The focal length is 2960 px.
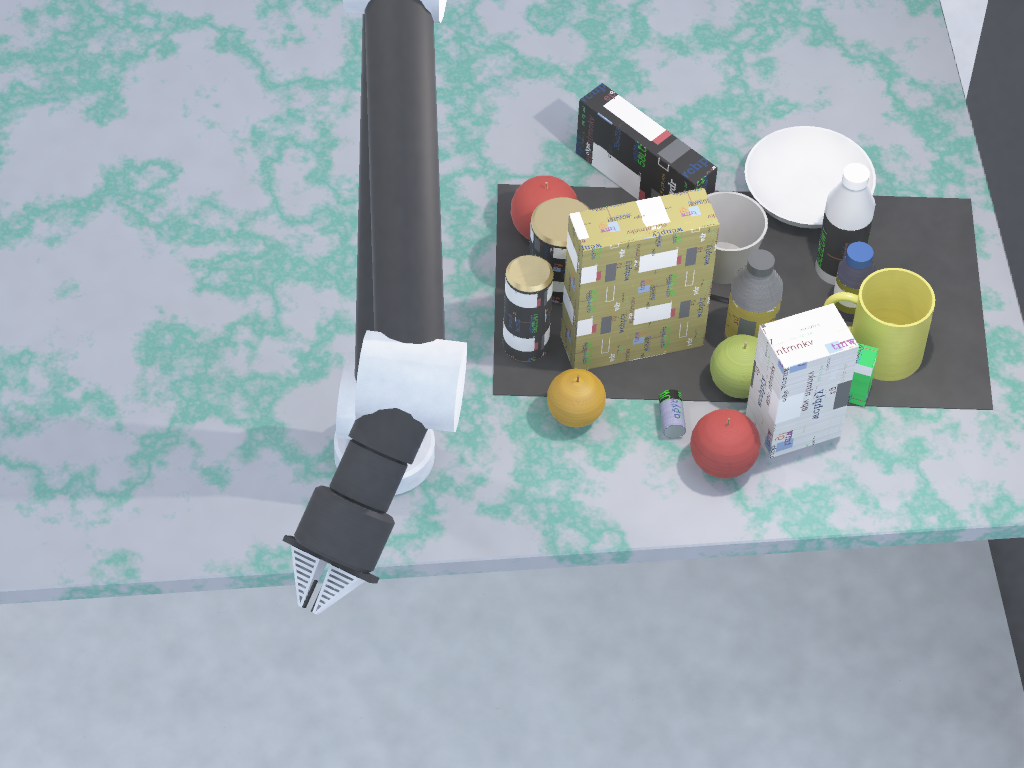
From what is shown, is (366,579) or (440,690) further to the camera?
(440,690)

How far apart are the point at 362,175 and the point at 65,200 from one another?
0.649 meters

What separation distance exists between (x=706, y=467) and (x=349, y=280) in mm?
494

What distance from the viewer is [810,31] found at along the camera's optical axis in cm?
371.1

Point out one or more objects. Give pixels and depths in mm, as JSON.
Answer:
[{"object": "box", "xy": [637, 149], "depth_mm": 3466}]

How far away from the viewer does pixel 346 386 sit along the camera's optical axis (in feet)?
10.423

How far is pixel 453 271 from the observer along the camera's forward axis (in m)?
3.456

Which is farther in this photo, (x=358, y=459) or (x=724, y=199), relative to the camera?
(x=724, y=199)

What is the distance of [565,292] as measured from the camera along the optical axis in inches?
130.99

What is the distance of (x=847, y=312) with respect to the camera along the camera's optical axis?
3414mm

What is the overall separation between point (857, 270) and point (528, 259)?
0.381m

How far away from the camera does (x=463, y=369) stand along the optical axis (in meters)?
2.740

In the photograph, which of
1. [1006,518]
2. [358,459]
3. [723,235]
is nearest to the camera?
[358,459]

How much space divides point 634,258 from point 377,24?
21.78 inches

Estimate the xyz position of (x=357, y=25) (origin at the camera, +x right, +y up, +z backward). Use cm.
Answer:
(-19.3, 44.8, -369.4)

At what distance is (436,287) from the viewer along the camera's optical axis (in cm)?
273.6

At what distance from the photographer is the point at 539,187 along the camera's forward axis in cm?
343.9

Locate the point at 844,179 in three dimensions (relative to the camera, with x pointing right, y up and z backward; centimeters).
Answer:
(37.6, 23.1, -334.2)
